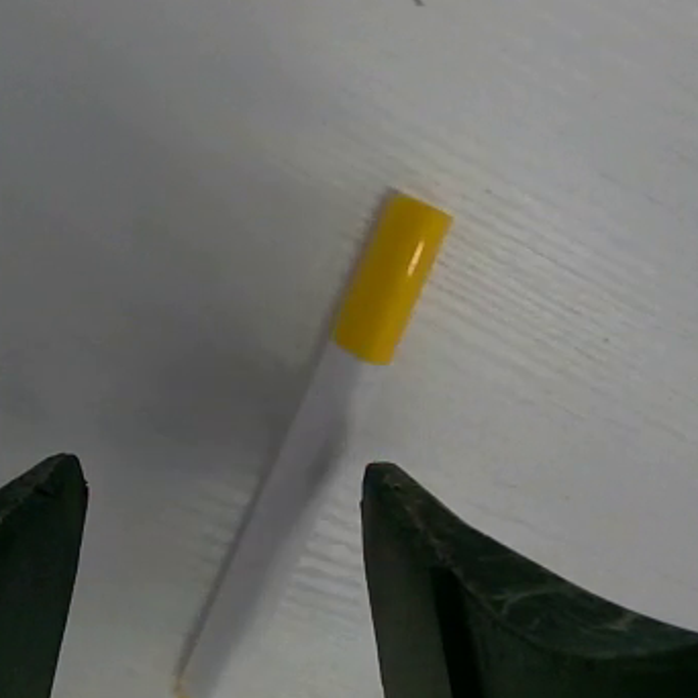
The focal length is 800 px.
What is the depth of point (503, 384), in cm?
16.0
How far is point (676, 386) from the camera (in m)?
0.161
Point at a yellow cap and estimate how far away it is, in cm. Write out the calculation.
Pixel: (411, 229)
Opposite edges: (356, 356), (421, 202)
Size in pixels = sqrt((421 - 356)^2 + (356 - 202)^2) = 167 px
Physical size: about 3.1 cm
Depth = focal length * physical size / size in pixels = 800 * 3.1 / 167 = 14.9 cm
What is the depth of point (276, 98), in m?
0.143
